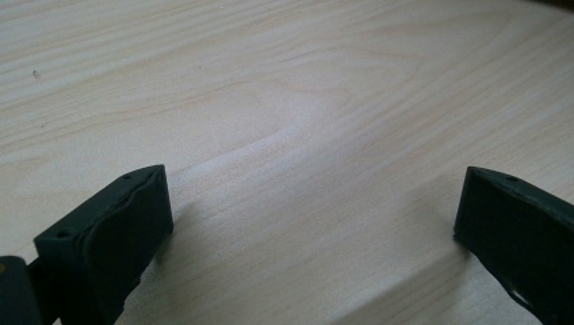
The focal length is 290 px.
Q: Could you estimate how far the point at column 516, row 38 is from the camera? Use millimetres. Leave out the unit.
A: 134
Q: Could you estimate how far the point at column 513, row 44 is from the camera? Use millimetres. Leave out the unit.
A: 133
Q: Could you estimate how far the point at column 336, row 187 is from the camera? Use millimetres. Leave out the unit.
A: 103
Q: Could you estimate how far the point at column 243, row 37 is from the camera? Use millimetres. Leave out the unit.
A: 136
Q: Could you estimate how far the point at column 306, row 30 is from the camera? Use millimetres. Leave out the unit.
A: 137
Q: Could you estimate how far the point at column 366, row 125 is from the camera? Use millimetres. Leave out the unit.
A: 114
